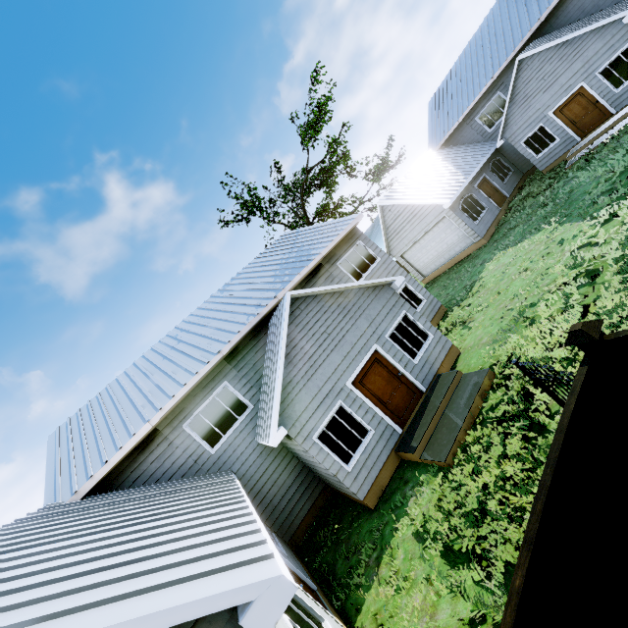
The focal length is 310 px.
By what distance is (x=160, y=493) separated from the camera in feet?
26.1

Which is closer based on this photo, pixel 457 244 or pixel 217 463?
pixel 217 463

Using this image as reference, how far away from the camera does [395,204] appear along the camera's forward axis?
2053 centimetres

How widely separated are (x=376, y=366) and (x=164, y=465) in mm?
7405

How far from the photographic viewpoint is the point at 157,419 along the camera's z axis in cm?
976

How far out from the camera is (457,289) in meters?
16.6

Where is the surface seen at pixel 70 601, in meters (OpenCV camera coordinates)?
(-2.35, 2.77, 3.02)

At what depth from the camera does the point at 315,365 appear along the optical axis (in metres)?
9.37

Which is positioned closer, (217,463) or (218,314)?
(217,463)

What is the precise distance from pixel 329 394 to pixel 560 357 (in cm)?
575

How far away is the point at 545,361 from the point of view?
25.1 ft

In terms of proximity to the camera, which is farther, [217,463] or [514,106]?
[514,106]

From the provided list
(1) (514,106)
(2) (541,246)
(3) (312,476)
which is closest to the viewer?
(3) (312,476)

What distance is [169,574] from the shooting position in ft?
10.9

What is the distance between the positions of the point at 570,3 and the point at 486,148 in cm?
714

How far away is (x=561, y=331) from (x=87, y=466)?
13.5m

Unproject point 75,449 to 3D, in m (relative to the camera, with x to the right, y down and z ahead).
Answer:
(-8.23, 4.68, 10.81)

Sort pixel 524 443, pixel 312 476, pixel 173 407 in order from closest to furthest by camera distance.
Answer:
1. pixel 524 443
2. pixel 173 407
3. pixel 312 476

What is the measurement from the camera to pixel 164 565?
3451 millimetres

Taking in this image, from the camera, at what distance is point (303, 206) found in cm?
2539

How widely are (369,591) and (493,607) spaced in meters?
3.00

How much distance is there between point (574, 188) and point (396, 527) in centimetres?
1555

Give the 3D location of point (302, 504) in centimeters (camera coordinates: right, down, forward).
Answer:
(-39, 651, 1072)
